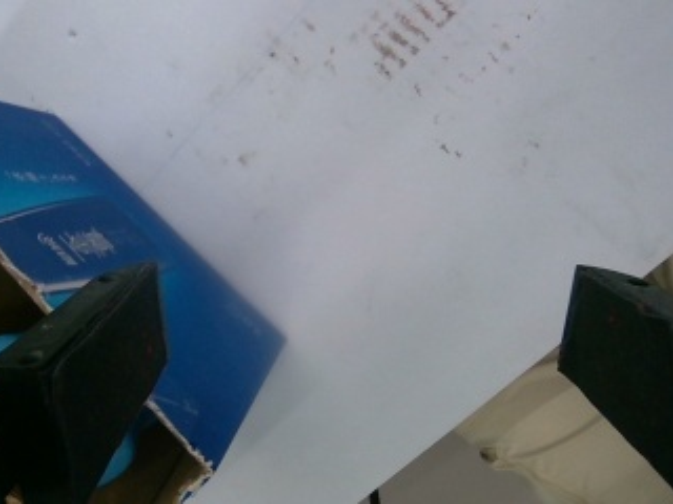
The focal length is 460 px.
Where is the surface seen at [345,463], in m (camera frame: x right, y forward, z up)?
(0.007, 0.369, -0.171)

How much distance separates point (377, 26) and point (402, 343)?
0.23m

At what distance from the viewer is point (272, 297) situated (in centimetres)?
34.8

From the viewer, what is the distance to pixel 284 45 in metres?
0.32

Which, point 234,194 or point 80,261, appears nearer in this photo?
point 80,261

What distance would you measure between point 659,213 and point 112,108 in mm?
402

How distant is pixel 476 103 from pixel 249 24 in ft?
0.56

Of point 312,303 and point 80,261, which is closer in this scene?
point 80,261

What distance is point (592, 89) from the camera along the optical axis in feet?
1.06

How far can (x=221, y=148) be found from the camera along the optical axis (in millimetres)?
333

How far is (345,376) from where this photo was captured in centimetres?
35.7

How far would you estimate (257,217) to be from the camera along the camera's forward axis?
339mm

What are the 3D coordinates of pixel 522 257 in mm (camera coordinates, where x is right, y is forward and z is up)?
(136, 340, -4)

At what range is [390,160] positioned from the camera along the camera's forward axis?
0.33 meters

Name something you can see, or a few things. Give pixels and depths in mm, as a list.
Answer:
- box (80, 242): 230 mm

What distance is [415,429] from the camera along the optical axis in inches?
14.23

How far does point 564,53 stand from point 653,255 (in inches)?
6.13
